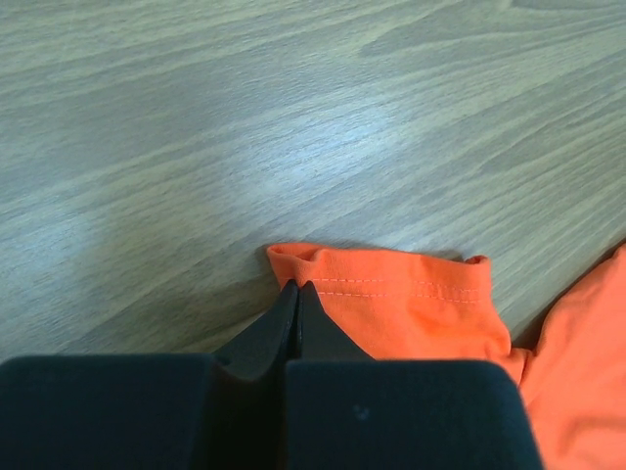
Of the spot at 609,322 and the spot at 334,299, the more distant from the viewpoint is the spot at 609,322.
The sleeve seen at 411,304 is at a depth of seven inches.
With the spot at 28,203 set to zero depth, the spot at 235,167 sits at one inch.
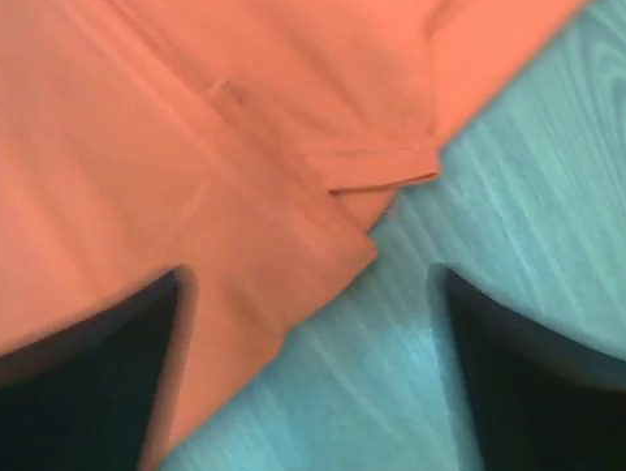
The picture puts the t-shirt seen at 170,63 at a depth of seven inches.
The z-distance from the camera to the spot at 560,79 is eight inches.
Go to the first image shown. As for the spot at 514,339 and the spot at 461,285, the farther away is the spot at 514,339.
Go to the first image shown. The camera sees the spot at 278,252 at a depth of six inches.
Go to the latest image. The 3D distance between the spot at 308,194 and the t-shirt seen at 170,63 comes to three inches.
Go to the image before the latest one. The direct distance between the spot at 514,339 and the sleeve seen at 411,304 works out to three inches.
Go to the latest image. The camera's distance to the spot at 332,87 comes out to eight inches.
